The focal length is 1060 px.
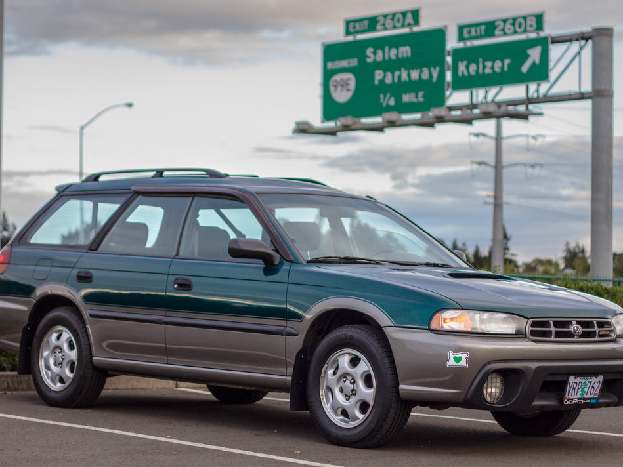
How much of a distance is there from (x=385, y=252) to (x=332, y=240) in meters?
0.42

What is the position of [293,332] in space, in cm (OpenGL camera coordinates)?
(-12, -68, -728)

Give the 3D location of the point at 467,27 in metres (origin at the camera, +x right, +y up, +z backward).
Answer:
(4.18, 5.52, -28.33)

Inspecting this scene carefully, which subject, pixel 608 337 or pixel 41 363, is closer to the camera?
pixel 608 337

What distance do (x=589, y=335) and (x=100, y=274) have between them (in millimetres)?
3951

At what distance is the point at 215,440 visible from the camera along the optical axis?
23.9ft

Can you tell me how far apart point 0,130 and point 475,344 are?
34.4 feet

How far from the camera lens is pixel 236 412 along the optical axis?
909cm

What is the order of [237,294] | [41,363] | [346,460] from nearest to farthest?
[346,460], [237,294], [41,363]

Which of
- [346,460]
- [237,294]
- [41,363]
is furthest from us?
[41,363]

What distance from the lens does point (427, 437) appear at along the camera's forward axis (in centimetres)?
769

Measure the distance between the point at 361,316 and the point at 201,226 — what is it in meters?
1.76

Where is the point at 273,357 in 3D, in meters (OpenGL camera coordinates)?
(-0.27, -0.87, -7.41)

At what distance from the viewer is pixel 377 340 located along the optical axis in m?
6.82

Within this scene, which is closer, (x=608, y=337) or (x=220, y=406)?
(x=608, y=337)

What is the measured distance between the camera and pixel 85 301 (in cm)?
872

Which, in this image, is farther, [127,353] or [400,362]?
[127,353]

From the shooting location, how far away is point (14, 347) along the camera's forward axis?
9238mm

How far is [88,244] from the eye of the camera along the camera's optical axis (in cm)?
899

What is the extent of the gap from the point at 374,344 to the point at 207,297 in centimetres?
156

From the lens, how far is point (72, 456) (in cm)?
652

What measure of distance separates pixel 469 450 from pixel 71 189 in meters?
4.51

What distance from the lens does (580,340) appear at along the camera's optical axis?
6796 mm
